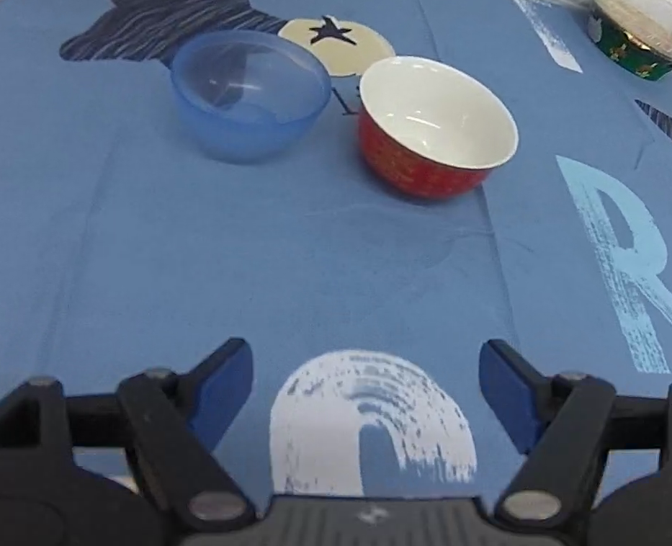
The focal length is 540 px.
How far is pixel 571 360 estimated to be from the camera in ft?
1.012

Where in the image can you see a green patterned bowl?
[637,37]

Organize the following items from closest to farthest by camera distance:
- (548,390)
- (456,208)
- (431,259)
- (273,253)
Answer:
(548,390) → (273,253) → (431,259) → (456,208)

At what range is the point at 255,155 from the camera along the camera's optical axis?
1.062 feet

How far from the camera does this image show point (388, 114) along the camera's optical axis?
365mm

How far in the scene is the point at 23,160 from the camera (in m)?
0.288

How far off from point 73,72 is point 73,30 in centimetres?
6.0

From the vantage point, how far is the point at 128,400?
0.091m

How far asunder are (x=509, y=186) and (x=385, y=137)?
133mm

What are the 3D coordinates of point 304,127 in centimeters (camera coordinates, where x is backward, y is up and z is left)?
(-31.5, 8.7, 2.0)

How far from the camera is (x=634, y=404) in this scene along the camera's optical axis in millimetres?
90

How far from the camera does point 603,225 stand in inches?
15.53

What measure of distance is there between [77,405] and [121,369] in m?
0.156

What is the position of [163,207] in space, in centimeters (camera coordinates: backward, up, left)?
(-29.8, 3.6, 10.0)

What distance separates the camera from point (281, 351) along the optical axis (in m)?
0.269

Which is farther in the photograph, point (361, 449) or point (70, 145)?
point (70, 145)

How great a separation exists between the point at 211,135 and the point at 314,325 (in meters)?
0.125

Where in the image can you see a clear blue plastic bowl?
(251, 95)

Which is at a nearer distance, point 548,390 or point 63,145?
point 548,390
